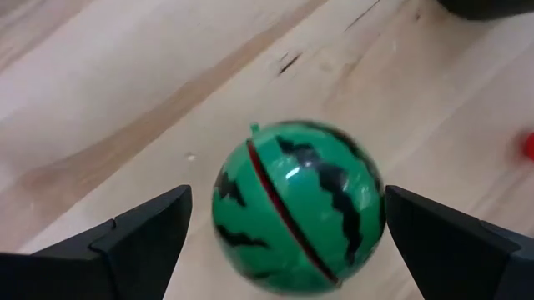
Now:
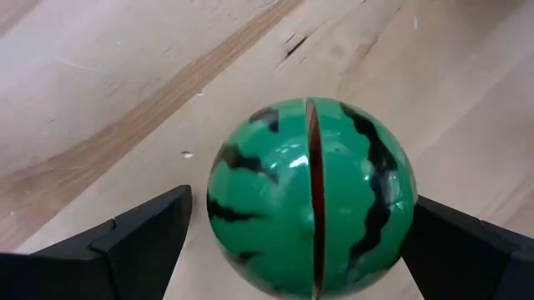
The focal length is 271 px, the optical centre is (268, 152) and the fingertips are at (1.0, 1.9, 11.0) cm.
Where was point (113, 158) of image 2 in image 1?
[125, 157]
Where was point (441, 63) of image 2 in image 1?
[417, 82]
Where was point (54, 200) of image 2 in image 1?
[70, 194]
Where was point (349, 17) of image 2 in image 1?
[336, 39]
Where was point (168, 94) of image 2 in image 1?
[175, 102]
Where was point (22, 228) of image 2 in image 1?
[40, 219]
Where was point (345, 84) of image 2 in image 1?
[332, 97]
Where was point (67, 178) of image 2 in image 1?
[83, 174]
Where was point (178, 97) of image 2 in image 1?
[184, 105]
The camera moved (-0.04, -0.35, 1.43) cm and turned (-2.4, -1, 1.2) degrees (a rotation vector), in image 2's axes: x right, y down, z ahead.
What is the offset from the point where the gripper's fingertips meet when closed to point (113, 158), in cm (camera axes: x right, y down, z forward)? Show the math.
Match in image 1: (125, 157)
Lens distortion: small
Corrected for the turn = (125, 157) rotated by (2.4, 1, -1.2) degrees = (131, 149)
Disparity in x = 131 - 113 = 18 px
Pixels from centre = 131 - 268 = -137 px
Depth = (focal length × move right - pixels from centre × move ahead) / disparity = (271 × (-0.04) - (-137) × 1.43) / 18 = (-10.84 - (-195.91)) / 18 = 185.07 / 18 = 10.3 cm
Right of the camera = (x - centre x) × depth / focal length = (113 - 268) × 10.3 / 271 = -5.9 cm
Down from the camera = (y - centre y) × depth / focal length = (158 - 152) × 10.3 / 271 = 0.2 cm
Offset = (right, down, depth) - fingertips = (-5.9, 0.2, 10.3) - (1.0, 1.9, 11.0) = (-6.9, -1.7, -0.7) cm
Would closing now pinch that exact spot? no
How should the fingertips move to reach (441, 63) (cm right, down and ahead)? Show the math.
Match in image 1: (417, 82)
Lens distortion: small
Corrected for the turn = (417, 82) rotated by (2.4, 1, -1.2) degrees = (423, 66)
Disparity in x = 423 - 441 = -18 px
Pixels from centre = 423 - 268 = 155 px
Depth = (focal length × move right - pixels from centre × move ahead) / disparity = (271 × (-0.04) - 155 × 1.43) / (-18) = (-10.84 - 221.65) / (-18) = -232.49 / (-18) = 12.9 cm
Right of the camera = (x - centre x) × depth / focal length = (441 - 268) × 12.9 / 271 = 8.2 cm
Down from the camera = (y - centre y) × depth / focal length = (63 - 152) × 12.9 / 271 = -4.2 cm
Offset = (right, down, depth) - fingertips = (8.2, -4.2, 12.9) - (1.0, 1.9, 11.0) = (7.2, -6.1, 1.9) cm
Would closing now pinch that exact spot? no
